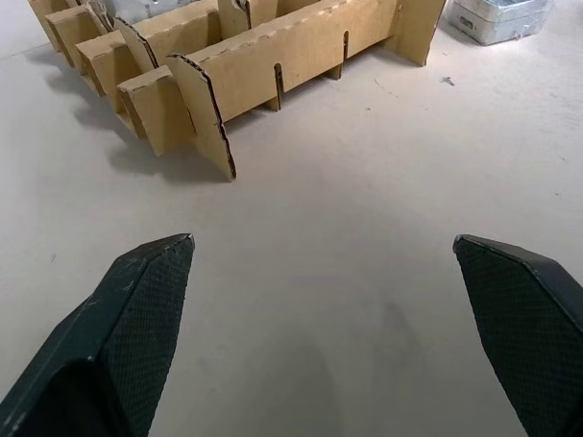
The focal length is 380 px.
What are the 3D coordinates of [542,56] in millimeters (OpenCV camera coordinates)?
(141, -92, 213)

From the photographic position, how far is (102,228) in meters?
0.142

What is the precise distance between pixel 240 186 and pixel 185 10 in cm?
10.0

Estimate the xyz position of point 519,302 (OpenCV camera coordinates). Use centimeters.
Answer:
(4.4, 1.6, 7.3)

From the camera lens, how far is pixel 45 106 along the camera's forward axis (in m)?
0.193

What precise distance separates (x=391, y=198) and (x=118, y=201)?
0.355ft

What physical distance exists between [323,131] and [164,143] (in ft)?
0.232

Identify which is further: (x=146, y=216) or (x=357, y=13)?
(x=357, y=13)

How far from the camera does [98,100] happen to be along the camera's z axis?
7.78 inches

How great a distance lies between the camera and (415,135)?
0.172 metres

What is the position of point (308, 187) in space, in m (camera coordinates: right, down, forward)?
(0.007, -0.012, 0.154)

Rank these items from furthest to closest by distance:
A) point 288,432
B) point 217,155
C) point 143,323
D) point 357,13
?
point 357,13 > point 217,155 > point 288,432 > point 143,323

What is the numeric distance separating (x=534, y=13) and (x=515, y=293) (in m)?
0.220

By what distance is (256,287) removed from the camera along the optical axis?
124 mm

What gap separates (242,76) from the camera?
17.1 cm

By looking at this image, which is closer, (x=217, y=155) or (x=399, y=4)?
(x=217, y=155)

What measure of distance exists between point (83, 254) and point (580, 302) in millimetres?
143

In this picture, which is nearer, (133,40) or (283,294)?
(283,294)

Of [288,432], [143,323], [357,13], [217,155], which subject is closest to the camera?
[143,323]

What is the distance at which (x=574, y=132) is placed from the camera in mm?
171

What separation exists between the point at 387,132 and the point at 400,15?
81mm

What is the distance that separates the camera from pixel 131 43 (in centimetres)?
16.3

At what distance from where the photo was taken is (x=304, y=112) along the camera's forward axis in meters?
0.185
